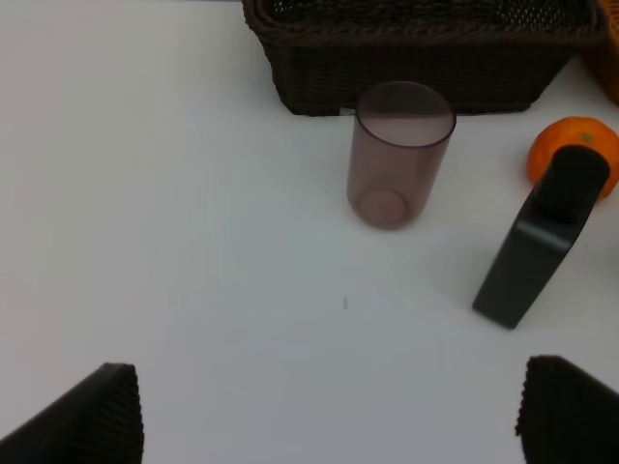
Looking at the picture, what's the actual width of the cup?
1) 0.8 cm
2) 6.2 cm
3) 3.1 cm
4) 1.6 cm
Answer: 2)
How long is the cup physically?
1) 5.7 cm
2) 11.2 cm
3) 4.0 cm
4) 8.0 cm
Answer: 2)
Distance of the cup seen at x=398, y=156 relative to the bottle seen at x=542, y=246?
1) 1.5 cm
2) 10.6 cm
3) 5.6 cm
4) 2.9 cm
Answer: 2)
